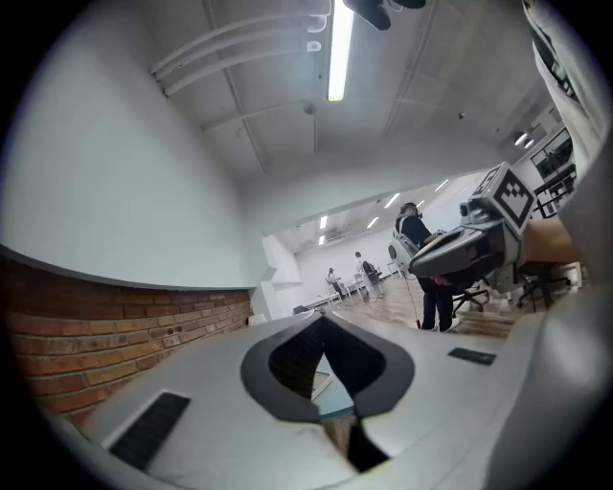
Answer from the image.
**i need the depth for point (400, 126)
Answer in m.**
2.060 m.

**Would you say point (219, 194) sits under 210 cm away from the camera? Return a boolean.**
True

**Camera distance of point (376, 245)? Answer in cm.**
470.6 cm.

